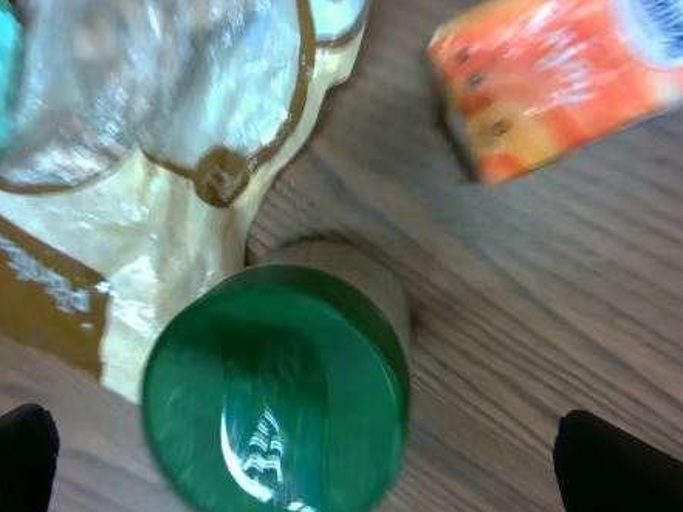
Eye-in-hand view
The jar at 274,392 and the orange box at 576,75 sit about 0.124 meters from each other.
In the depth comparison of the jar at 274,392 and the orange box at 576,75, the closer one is the jar.
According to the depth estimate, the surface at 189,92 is 0.174 meters from the camera.
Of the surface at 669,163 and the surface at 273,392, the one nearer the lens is the surface at 273,392.
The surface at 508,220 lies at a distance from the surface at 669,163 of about 0.056 meters.
